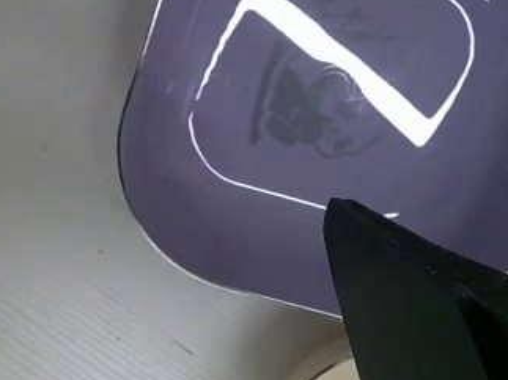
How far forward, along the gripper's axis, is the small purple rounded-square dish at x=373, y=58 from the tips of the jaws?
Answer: About 8.1cm along the axis.
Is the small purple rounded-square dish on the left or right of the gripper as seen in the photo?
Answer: Going by the photo, right.
